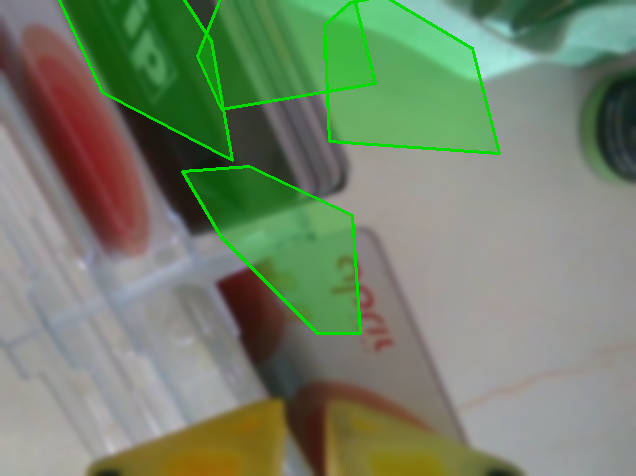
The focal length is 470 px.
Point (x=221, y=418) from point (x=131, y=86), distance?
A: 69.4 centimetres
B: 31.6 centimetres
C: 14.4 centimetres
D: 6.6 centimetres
D
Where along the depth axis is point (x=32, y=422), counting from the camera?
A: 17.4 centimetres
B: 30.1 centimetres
A
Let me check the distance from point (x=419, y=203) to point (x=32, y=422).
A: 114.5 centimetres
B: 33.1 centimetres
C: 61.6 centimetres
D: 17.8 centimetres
D
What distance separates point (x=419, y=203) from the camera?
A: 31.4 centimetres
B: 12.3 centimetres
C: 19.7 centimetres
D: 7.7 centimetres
C
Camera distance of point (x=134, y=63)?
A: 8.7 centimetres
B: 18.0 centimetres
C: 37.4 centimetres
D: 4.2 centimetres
A
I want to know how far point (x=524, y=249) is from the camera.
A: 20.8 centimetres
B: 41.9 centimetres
A
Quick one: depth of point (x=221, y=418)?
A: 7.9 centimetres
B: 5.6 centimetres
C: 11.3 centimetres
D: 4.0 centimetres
A
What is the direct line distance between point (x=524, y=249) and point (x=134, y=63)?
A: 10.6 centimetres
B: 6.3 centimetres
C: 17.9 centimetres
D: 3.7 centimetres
C
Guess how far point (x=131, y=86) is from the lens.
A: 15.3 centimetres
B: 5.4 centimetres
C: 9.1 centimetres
C
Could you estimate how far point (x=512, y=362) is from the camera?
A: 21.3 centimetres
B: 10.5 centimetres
A
